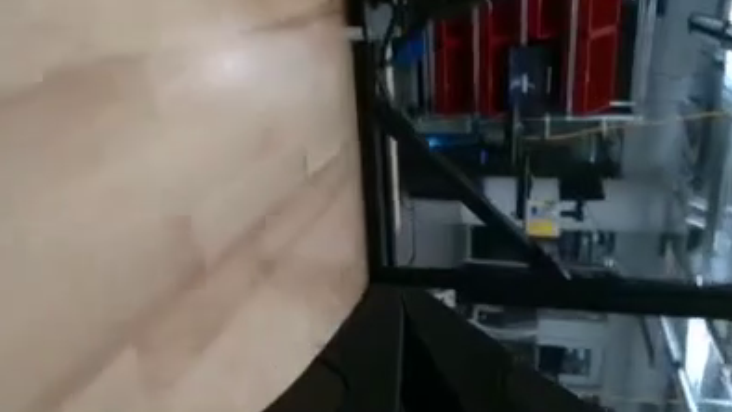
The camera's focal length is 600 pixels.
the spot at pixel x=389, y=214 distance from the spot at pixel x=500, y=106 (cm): 340.0
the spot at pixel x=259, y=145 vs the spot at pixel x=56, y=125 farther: spot at pixel x=259, y=145
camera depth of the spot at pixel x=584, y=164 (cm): 414.3
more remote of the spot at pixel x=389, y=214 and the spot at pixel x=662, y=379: spot at pixel x=662, y=379
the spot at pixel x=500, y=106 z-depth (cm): 398.5
